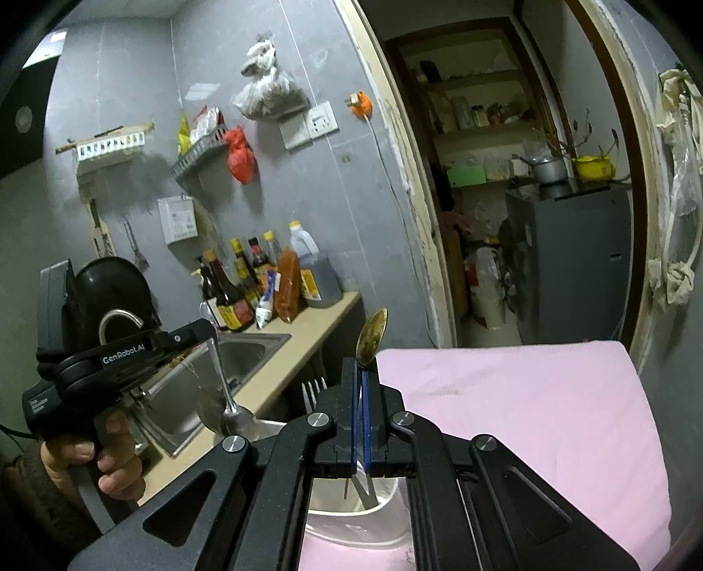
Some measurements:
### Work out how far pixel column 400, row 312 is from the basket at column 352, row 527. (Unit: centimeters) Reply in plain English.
The vector from pixel column 400, row 312 to the basket at column 352, row 527 has a length of 66.4 centimeters.

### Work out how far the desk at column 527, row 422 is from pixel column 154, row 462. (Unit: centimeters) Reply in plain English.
The vector from the desk at column 527, row 422 to pixel column 154, row 462 has a length of 61.0 centimeters.

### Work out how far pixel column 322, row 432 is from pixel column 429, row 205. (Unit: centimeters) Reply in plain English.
The vector from pixel column 322, row 432 to pixel column 429, row 205 has a length of 66.4 centimeters.

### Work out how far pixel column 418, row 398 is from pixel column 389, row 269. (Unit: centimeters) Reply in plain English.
The vector from pixel column 418, row 398 to pixel column 389, row 269 has a length of 43.8 centimeters.

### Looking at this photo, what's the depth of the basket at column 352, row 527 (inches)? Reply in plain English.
From where the picture was taken, the basket at column 352, row 527 is about 5.9 inches away.

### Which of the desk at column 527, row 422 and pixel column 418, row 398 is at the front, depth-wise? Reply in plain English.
Between pixel column 418, row 398 and the desk at column 527, row 422, the nearer to the camera turns out to be the desk at column 527, row 422.

